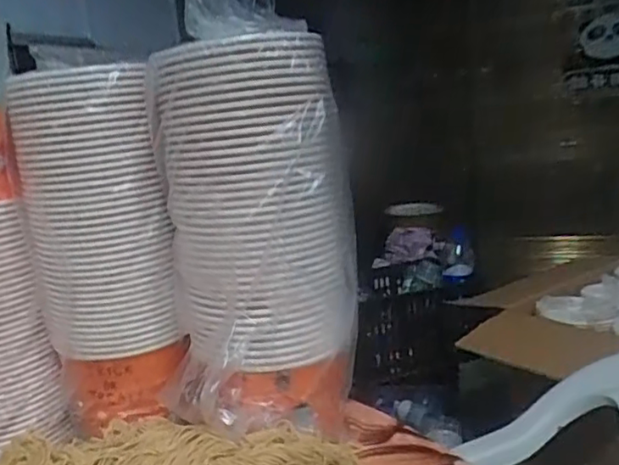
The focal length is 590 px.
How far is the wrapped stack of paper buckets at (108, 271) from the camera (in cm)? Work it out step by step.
Opposite edges: (70, 68), (129, 420)
True size: about 36.7 cm
Size in the image = sqrt((129 - 70)^2 + (420 - 68)^2) = 357 px
Distance = focal length * true size / size in the image = 590 * 36.7 / 357 = 60.7 cm
